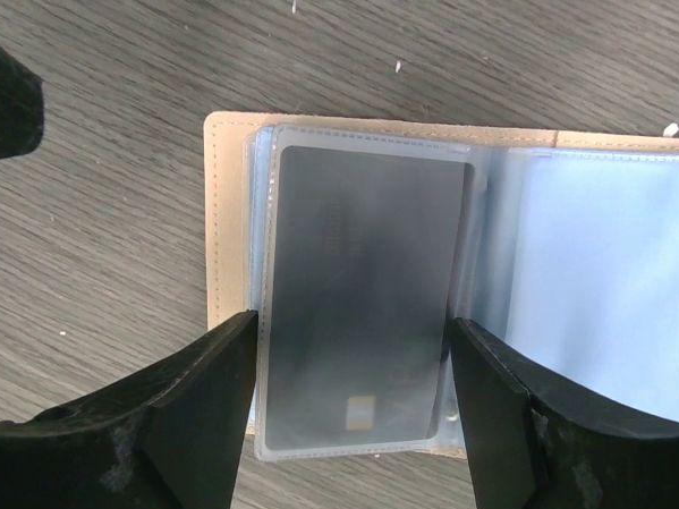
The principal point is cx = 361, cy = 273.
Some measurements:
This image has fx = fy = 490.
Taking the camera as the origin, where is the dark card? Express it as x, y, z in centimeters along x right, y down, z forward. [0.2, -1.8, 13.6]
